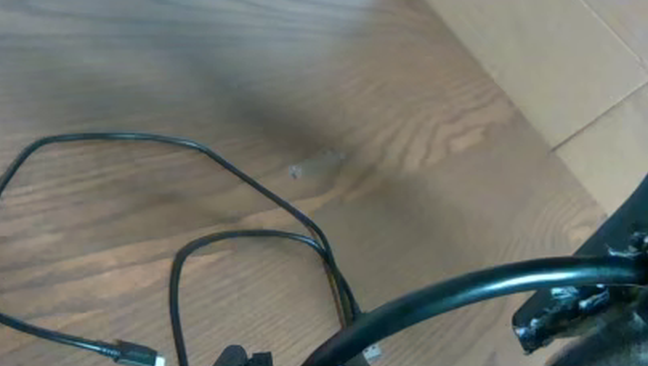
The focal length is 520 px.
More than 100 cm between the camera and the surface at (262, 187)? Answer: no
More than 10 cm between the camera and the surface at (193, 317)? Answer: yes
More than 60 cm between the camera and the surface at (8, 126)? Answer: no
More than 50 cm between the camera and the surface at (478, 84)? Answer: yes
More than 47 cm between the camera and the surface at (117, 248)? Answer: no
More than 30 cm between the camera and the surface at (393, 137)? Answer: yes
